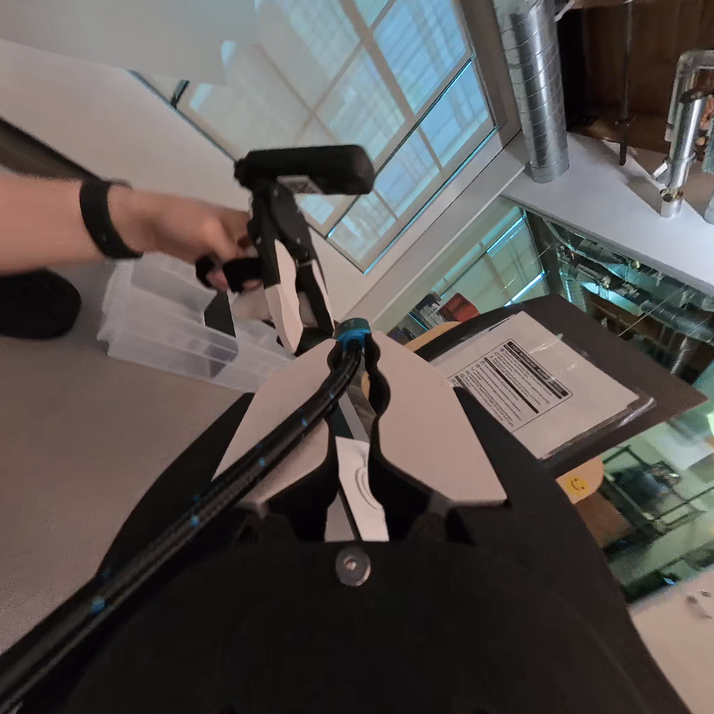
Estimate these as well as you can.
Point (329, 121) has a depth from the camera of 100.8in.
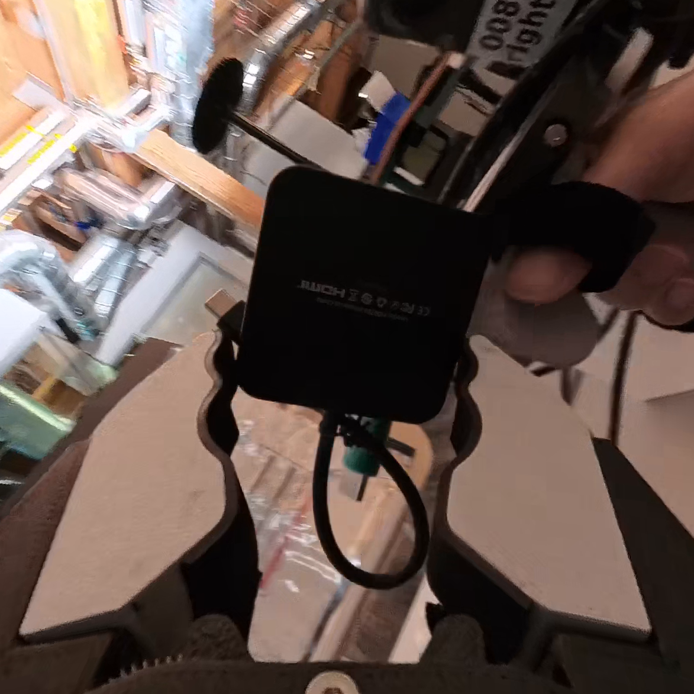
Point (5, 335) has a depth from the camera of 101.8in.
